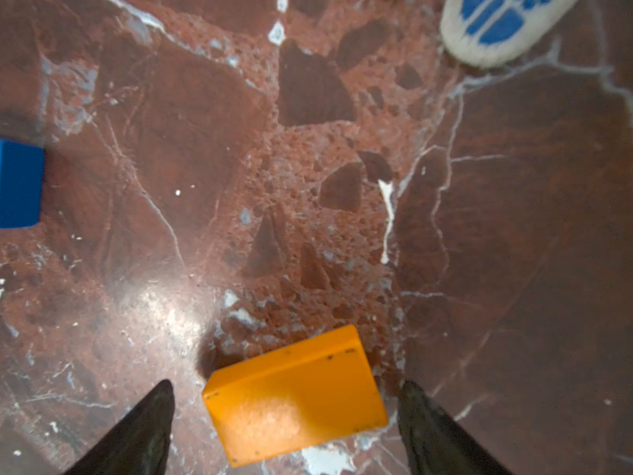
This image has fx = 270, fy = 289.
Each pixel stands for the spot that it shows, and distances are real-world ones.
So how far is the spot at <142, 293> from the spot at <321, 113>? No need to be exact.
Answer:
9 cm
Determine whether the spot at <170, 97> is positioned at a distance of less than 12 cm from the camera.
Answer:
yep
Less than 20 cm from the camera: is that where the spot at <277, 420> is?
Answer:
yep
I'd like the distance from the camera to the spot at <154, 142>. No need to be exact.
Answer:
9 cm
